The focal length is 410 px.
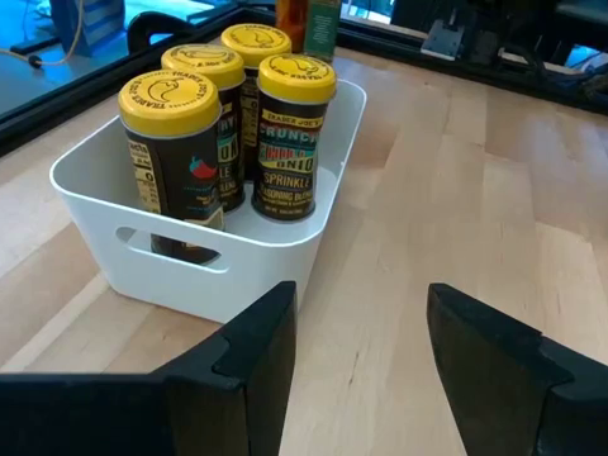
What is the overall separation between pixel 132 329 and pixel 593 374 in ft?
0.750

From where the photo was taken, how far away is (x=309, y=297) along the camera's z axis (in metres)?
0.266

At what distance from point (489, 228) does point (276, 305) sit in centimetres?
29.5

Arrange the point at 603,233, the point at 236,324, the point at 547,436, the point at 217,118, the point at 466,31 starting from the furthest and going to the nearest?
the point at 466,31
the point at 603,233
the point at 217,118
the point at 236,324
the point at 547,436

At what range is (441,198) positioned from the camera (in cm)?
36.1

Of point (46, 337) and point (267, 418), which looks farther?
point (46, 337)

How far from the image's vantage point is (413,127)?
453 millimetres

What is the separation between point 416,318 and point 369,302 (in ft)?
0.104

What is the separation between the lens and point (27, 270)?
0.258 meters

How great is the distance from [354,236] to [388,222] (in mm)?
36

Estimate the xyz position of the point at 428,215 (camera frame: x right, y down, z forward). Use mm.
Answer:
(105, -10, 341)

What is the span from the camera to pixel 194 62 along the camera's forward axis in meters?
0.239

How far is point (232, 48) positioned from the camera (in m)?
0.274

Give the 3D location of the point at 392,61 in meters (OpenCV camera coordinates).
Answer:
(0.129, -0.243, 0.597)

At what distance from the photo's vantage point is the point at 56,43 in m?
2.644

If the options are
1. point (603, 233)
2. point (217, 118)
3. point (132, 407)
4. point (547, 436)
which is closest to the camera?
point (132, 407)

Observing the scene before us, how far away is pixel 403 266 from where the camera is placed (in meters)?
0.294

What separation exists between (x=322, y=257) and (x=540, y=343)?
225mm

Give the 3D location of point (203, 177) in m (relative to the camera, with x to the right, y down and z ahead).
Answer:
(-0.055, -0.027, 0.227)

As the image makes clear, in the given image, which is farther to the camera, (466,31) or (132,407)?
(466,31)

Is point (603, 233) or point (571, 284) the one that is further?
point (603, 233)

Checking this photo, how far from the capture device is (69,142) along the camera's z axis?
0.359m

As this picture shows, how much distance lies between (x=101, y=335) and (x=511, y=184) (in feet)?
1.199
